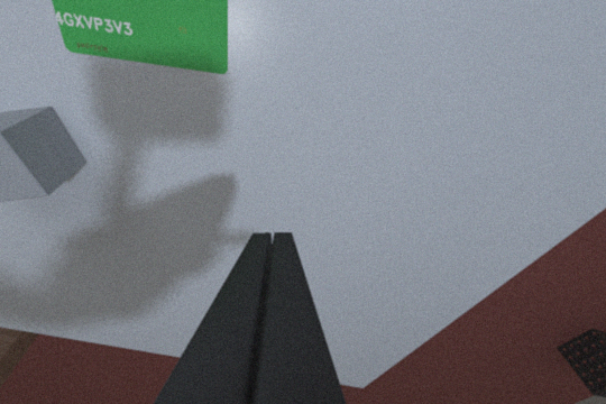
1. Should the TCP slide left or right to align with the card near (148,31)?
left
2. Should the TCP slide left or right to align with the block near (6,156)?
left
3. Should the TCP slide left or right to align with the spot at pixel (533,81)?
right
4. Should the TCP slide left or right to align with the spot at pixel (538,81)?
right
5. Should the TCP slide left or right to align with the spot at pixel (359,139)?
right
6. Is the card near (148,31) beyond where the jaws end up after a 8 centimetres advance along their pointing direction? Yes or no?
yes
